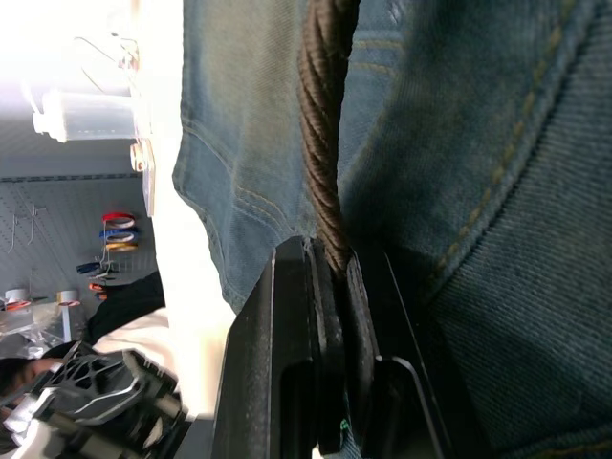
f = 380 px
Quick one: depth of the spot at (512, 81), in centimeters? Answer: It's about 6.5 centimeters away.
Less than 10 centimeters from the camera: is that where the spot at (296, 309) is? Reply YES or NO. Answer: YES.
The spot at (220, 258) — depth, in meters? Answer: It's roughly 0.255 meters from the lens.
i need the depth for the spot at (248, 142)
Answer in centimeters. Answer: Its depth is about 17.1 centimeters.
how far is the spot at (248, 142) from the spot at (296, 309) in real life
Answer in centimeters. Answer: I'd say 12.3 centimeters.
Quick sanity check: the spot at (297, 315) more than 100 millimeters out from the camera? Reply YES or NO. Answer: NO.
